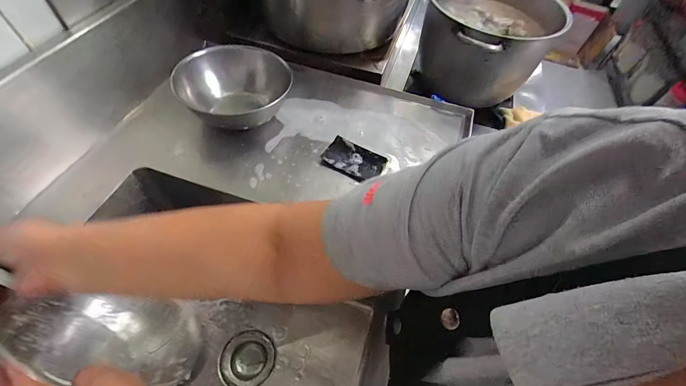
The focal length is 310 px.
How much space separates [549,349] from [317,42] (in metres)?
0.809

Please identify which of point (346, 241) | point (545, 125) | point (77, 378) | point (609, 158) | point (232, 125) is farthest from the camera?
point (232, 125)

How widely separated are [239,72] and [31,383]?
572 millimetres

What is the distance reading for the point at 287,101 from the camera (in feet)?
2.291

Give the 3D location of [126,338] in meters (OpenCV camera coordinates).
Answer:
(-0.327, 0.220, 0.473)

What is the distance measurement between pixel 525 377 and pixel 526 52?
74.6 cm

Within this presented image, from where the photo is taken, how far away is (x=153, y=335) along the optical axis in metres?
0.483

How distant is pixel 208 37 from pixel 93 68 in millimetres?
284

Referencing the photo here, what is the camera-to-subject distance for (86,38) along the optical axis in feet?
1.976

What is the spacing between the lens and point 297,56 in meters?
0.790

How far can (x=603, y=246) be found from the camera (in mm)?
137

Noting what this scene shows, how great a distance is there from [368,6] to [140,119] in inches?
21.62

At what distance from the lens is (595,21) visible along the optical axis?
7.042 feet

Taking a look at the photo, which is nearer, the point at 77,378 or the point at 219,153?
the point at 77,378

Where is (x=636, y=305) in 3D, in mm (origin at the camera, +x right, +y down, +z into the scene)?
(110, 42, 117)

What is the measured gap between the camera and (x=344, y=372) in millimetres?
675

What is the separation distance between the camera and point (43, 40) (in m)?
0.478

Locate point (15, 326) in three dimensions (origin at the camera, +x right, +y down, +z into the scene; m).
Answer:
(-0.395, 0.160, 0.377)

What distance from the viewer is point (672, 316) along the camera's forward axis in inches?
4.39

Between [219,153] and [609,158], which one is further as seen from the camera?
[219,153]

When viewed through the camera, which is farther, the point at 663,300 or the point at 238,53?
the point at 238,53

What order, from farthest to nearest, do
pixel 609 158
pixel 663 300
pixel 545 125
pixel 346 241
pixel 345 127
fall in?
pixel 345 127, pixel 346 241, pixel 545 125, pixel 609 158, pixel 663 300

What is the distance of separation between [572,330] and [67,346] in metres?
0.544
